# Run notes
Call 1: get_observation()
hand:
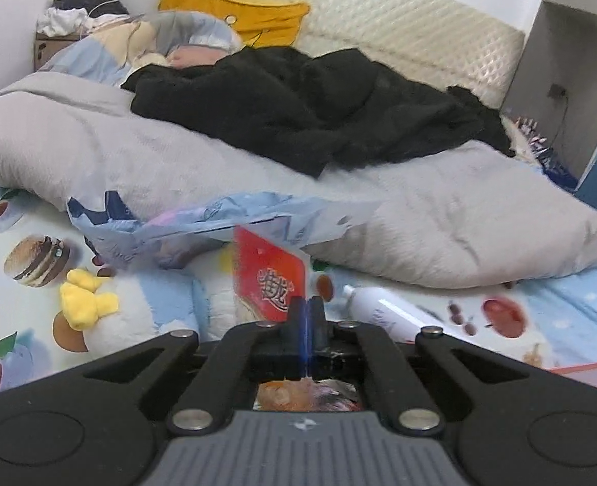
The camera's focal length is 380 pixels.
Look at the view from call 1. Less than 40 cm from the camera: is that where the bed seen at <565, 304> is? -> No
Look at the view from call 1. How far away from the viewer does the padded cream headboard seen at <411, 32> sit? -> 159.0 cm
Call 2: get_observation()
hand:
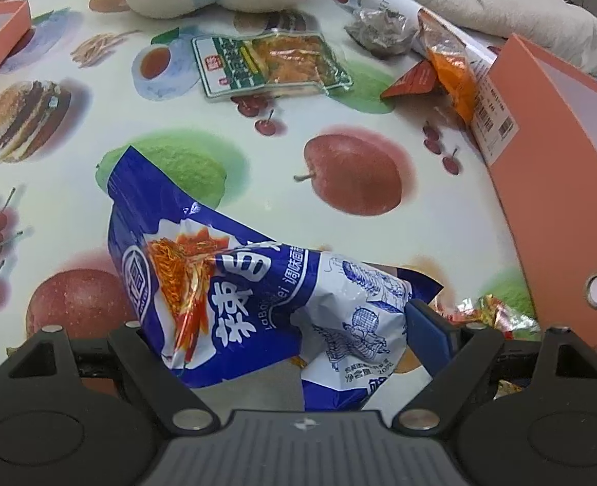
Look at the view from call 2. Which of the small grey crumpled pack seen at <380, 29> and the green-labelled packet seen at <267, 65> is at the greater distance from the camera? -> The small grey crumpled pack
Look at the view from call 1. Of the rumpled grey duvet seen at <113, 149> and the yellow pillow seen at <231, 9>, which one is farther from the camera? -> The yellow pillow
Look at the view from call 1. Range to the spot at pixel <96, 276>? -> 33.3 cm
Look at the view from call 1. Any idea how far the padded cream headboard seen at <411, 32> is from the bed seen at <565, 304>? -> 148.9 cm
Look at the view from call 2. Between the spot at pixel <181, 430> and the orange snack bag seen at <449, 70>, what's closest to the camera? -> The spot at pixel <181, 430>
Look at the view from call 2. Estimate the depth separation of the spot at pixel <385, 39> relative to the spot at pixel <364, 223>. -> 11.8 cm
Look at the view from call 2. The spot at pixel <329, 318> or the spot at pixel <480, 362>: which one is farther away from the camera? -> The spot at pixel <329, 318>
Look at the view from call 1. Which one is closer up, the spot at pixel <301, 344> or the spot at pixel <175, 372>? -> The spot at pixel <175, 372>
